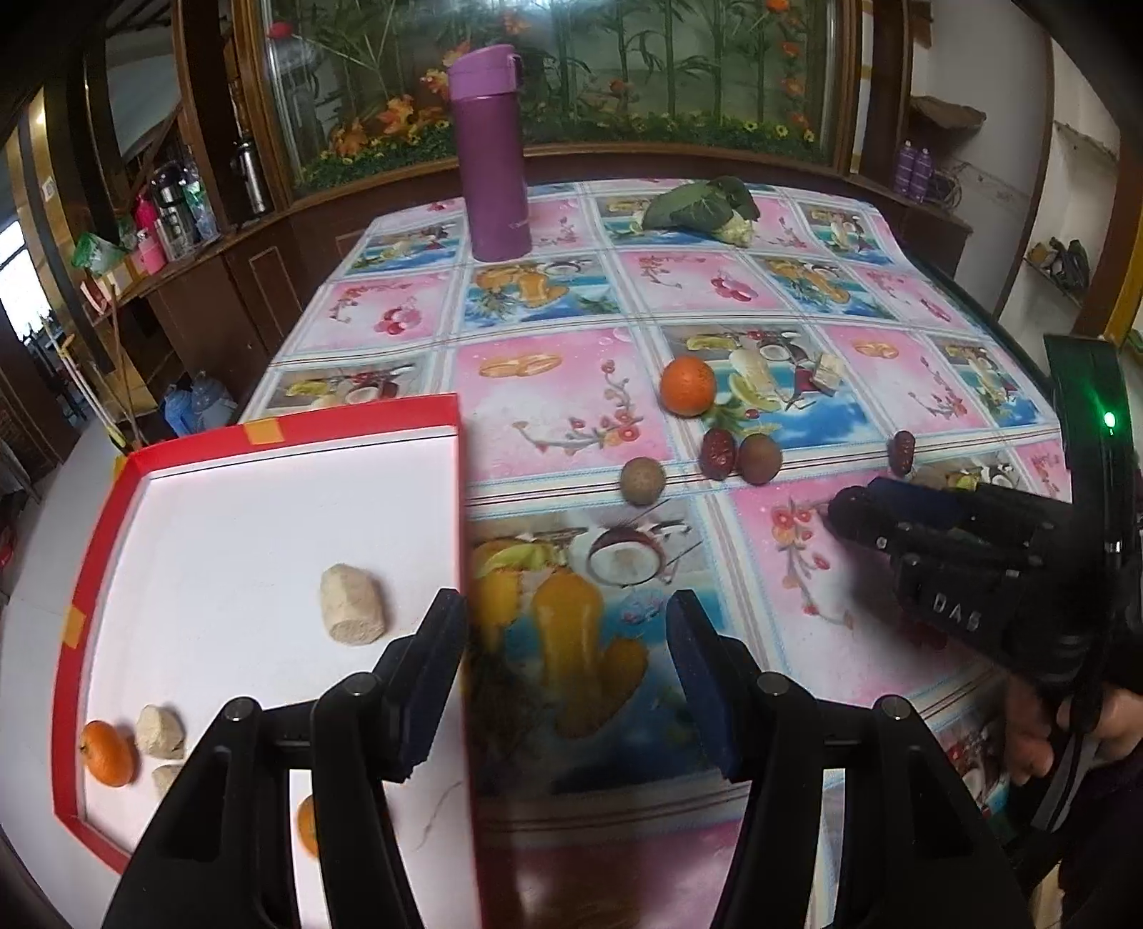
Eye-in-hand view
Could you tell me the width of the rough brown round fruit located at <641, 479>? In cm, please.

2 centimetres

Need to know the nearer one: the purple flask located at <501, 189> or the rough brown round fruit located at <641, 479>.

the rough brown round fruit

